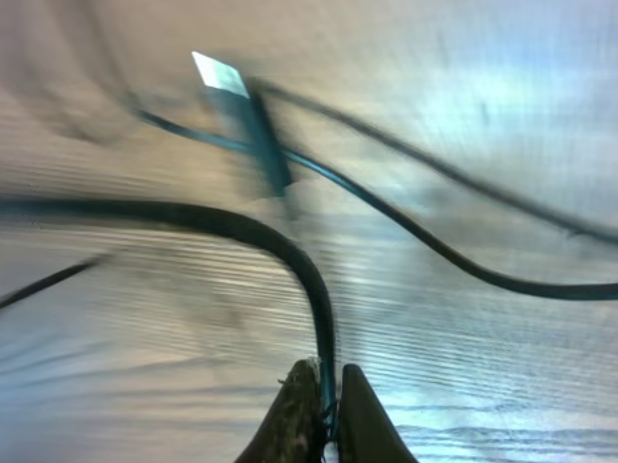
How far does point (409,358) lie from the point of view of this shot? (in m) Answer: 0.239m
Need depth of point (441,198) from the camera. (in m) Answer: 0.224m
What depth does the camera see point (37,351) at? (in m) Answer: 0.345m
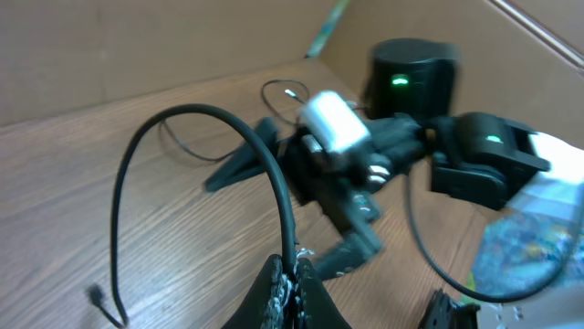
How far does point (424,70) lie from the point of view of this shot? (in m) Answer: 0.230m
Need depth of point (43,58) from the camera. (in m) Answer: 0.461m
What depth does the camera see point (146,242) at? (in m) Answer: 0.476m
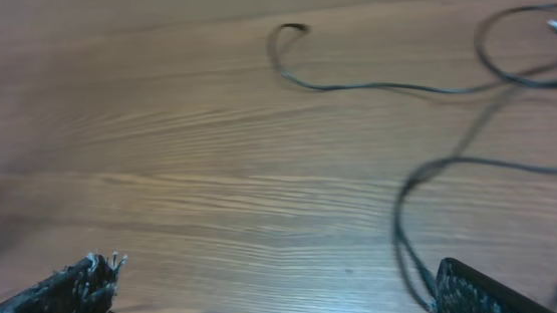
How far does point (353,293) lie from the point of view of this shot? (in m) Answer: 0.318m
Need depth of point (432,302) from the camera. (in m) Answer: 0.301m
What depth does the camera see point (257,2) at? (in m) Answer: 0.627m
